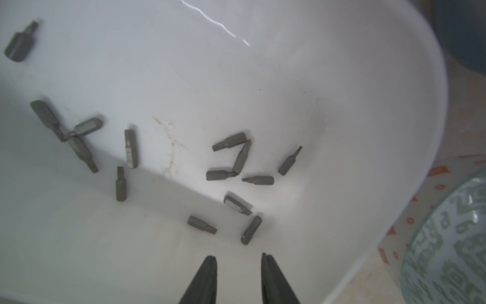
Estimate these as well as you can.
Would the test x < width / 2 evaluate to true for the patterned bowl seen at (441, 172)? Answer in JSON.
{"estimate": "no"}
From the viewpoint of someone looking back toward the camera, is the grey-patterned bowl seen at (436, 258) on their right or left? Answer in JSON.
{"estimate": "left"}
